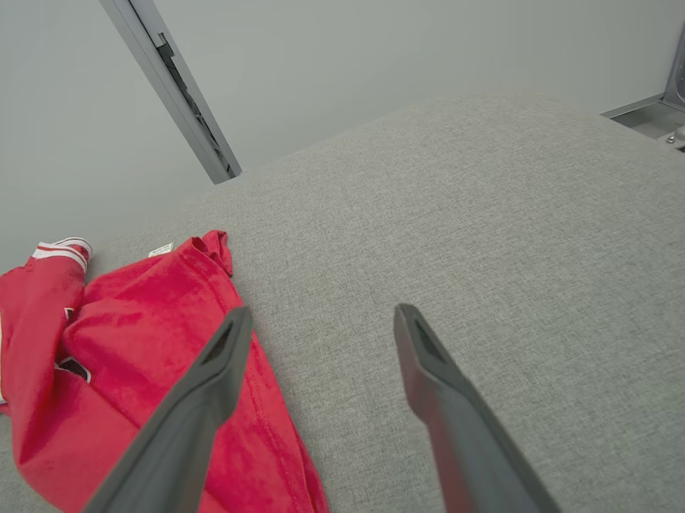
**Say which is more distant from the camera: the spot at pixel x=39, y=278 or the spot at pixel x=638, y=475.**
the spot at pixel x=39, y=278

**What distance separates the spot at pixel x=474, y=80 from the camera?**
0.706m

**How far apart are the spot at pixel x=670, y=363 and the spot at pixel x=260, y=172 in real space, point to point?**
0.392m

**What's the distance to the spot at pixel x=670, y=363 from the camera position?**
0.160m

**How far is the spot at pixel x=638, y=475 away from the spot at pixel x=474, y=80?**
0.721m

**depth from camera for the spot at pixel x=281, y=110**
0.668m

